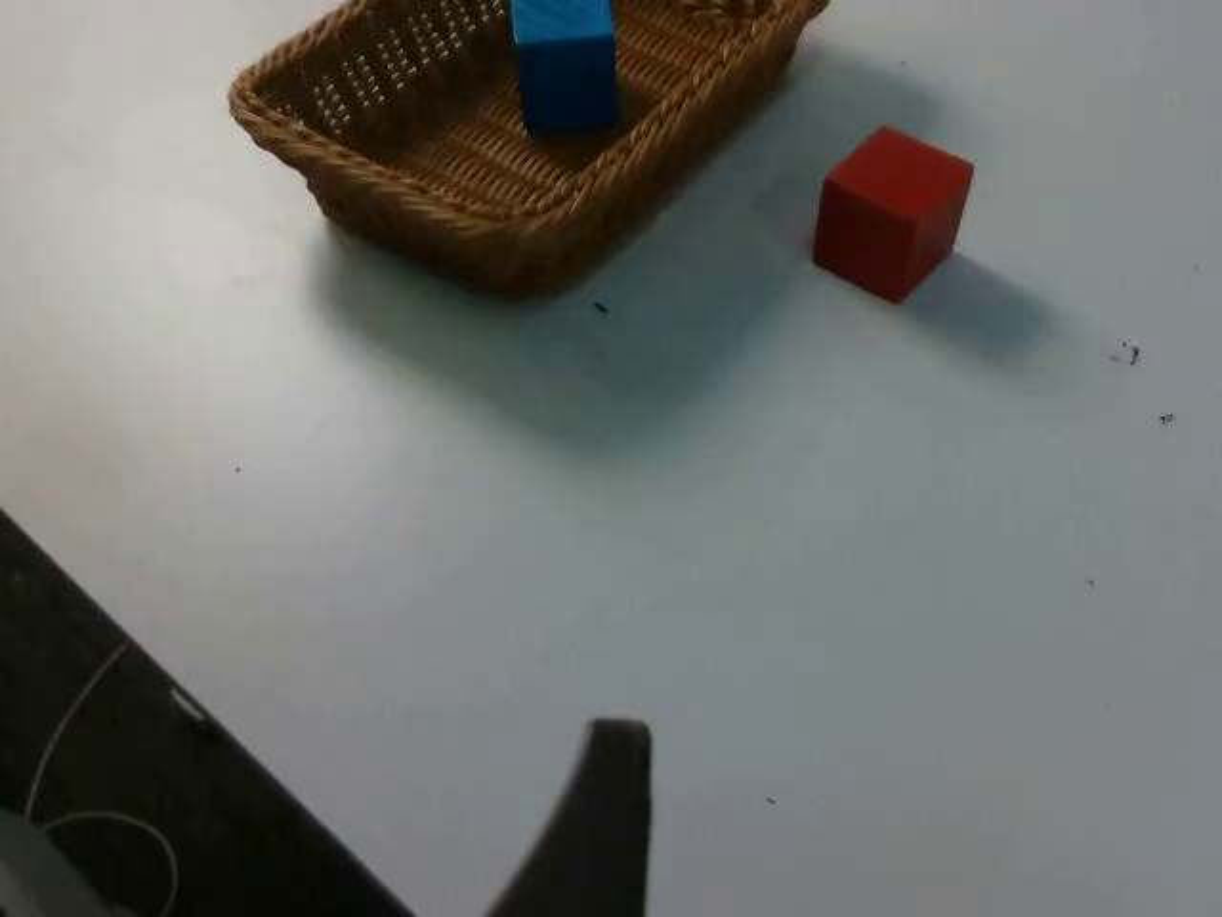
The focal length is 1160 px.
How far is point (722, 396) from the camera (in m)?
0.517
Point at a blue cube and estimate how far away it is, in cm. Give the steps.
Location: (564, 58)
Opposite edges: (519, 68), (615, 61)
Apparent size = √((615 - 519)² + (68 - 61)²) = 96 px
True size ≈ 4.8 cm
Distance from the camera = focal length · true size / apparent size = 1160 · 4.8 / 96 = 58.0 cm
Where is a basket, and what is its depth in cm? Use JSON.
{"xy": [476, 222], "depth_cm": 48.5}
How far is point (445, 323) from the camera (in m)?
0.550
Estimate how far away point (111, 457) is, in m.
0.507
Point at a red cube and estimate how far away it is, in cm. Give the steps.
Location: (892, 211)
Opposite edges: (857, 285), (921, 140)
Apparent size = √((921 - 857)² + (285 - 140)²) = 158 px
True size ≈ 7.0 cm
Distance from the camera = focal length · true size / apparent size = 1160 · 7.0 / 158 = 51.4 cm
